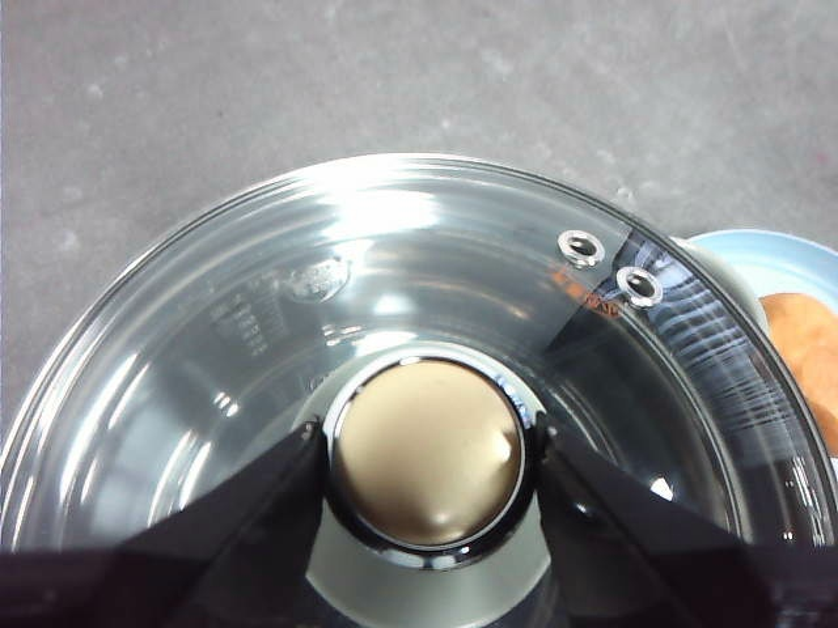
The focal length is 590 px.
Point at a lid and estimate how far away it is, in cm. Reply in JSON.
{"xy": [356, 261], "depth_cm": 22.9}
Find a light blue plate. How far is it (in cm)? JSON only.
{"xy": [775, 262], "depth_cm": 38.1}
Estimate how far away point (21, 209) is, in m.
0.376
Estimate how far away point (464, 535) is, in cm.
10.5
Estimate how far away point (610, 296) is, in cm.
21.4
